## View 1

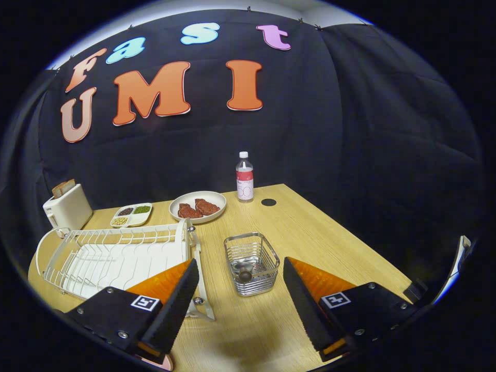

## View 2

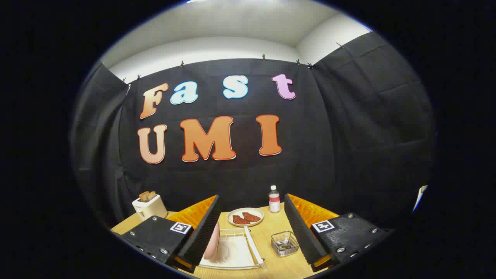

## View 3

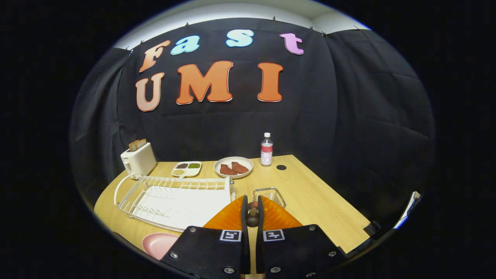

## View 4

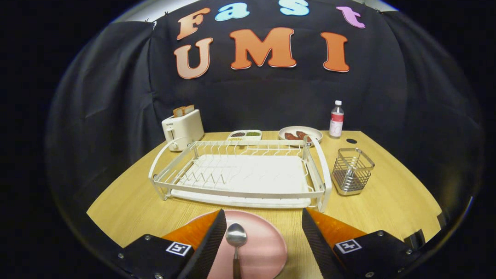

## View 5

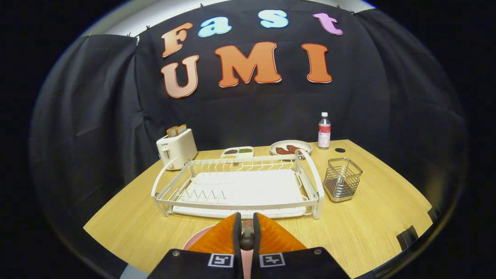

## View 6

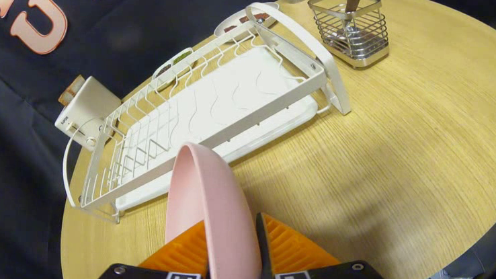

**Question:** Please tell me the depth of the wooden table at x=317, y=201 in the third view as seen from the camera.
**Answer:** 0.352 m

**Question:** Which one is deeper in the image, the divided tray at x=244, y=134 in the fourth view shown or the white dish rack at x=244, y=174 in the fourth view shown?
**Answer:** the divided tray

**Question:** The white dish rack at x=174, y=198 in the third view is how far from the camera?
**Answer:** 0.351 m

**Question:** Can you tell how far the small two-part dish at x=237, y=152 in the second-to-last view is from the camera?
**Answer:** 0.701 m

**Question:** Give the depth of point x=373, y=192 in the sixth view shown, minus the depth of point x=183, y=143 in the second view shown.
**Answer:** -0.539 m

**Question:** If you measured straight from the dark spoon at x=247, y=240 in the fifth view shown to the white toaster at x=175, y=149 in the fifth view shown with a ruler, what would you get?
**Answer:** 0.556 m

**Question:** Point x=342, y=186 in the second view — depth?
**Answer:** 0.706 m

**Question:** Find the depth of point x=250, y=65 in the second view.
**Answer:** 0.843 m

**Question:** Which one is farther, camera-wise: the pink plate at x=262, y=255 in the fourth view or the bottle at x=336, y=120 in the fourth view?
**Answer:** the bottle

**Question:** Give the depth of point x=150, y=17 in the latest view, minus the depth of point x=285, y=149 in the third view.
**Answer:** -0.255 m

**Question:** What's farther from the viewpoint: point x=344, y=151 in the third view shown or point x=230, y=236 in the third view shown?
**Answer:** point x=344, y=151 in the third view shown

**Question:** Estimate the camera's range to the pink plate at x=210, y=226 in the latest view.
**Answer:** 0.088 m

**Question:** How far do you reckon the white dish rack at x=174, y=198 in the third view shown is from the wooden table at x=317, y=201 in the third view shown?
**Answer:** 0.501 m

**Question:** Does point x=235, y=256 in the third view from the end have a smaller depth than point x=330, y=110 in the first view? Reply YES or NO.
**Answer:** YES

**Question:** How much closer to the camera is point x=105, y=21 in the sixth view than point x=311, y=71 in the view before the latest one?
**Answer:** 0.184 m

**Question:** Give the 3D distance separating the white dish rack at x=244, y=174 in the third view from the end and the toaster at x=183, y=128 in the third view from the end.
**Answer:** 0.338 m

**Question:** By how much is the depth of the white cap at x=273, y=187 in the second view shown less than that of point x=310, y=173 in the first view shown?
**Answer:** 0.186 m

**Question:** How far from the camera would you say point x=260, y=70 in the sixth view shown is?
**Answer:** 0.341 m

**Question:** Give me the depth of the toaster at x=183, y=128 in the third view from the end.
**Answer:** 0.560 m

